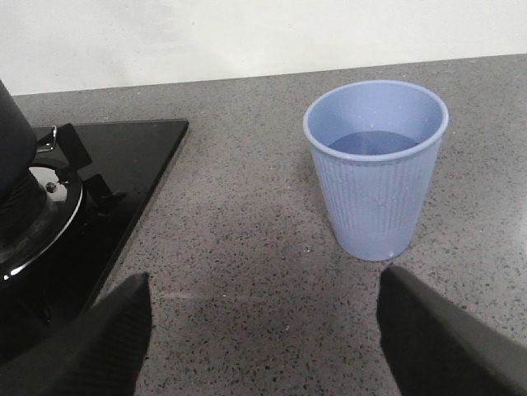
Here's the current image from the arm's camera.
Q1. With the gripper opened to 100 mm, will the light-blue ribbed cup @ [374, 193] fit between the fingers?
[a] No
[b] Yes
A1. [b]

